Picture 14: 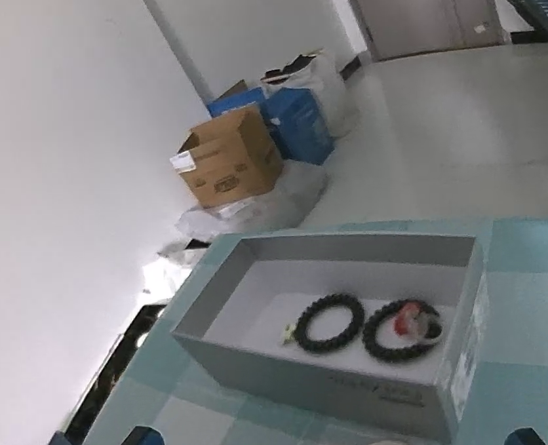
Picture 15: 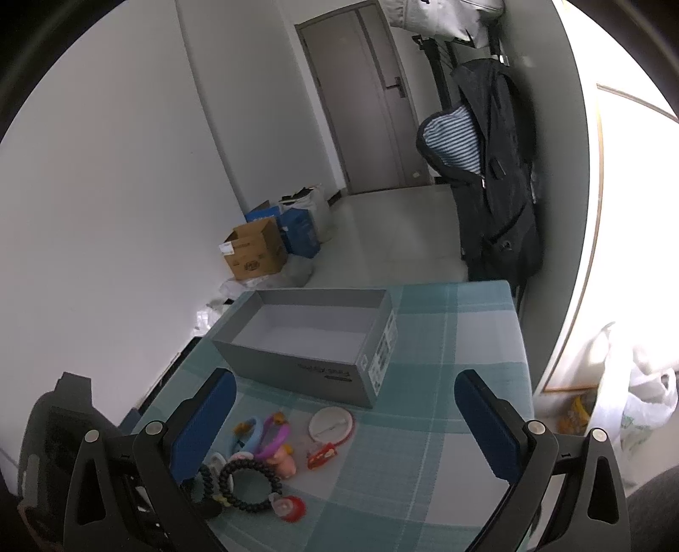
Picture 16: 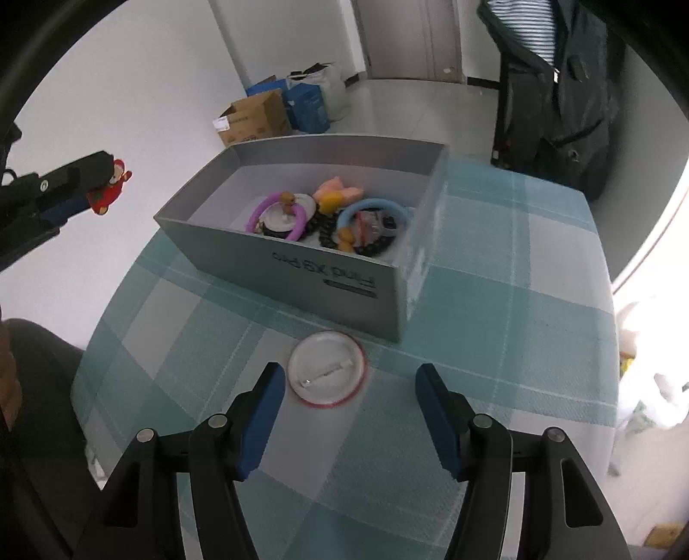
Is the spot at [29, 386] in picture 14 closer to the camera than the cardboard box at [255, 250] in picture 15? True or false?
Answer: true
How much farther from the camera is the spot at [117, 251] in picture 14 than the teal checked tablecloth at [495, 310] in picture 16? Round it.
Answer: 40 inches
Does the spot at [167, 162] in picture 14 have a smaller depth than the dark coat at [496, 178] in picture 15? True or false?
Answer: false
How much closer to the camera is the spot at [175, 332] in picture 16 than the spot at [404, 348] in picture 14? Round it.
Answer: 2 inches
